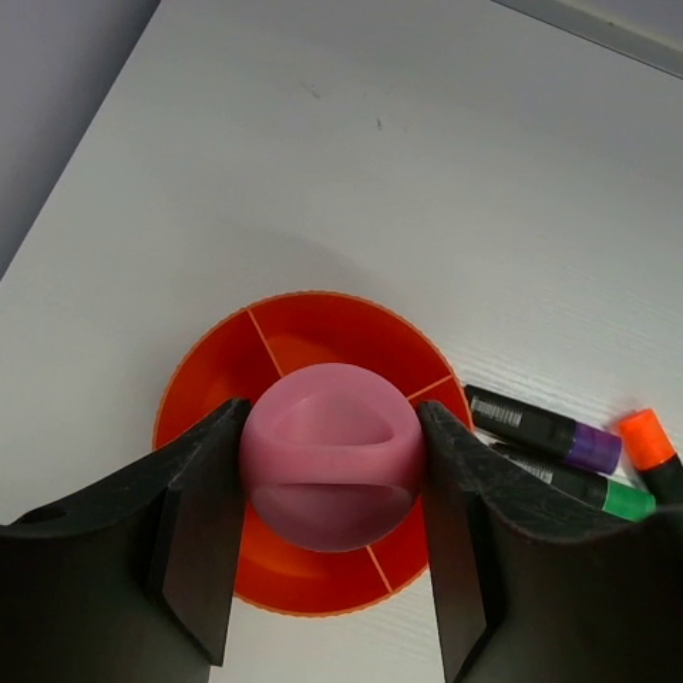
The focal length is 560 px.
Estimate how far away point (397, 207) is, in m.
0.384
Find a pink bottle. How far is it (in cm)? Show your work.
Pixel: (332, 451)
Edges: (267, 391), (397, 522)
Span in the image = √((397 − 267)² + (522 − 391)²) = 185 px
Physical span ≈ 4.2 cm
Depth = focal length × physical span / span in the image = 560 × 4.2 / 185 = 12.7 cm
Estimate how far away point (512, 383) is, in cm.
36.5
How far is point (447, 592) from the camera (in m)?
0.100
